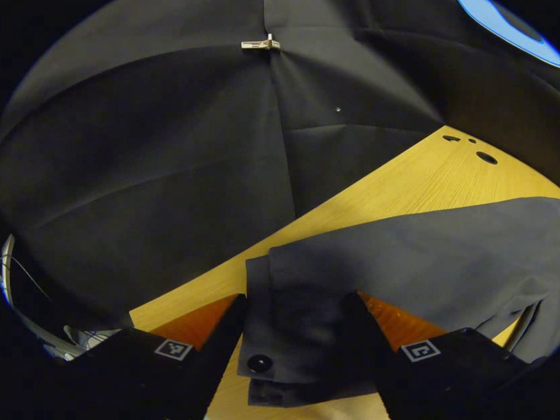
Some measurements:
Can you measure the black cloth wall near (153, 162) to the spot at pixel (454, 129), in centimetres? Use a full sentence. A straight line from the black cloth wall near (153, 162) to the spot at pixel (454, 129) would be 77.1cm long.
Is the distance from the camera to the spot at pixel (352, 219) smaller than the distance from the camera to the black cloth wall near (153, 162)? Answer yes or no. Yes
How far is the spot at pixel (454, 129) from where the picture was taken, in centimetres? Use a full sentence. The spot at pixel (454, 129) is at a depth of 39.7cm.
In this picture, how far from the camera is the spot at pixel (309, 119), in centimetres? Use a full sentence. Seen from the camera, the spot at pixel (309, 119) lies at a depth of 49.5cm.
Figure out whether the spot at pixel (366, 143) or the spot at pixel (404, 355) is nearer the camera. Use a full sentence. Weighing the spot at pixel (404, 355) against the spot at pixel (366, 143) for camera distance, the nearer is the spot at pixel (404, 355).
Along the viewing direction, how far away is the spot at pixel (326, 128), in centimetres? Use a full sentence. The estimated depth of the spot at pixel (326, 128) from the camera is 51.0cm.
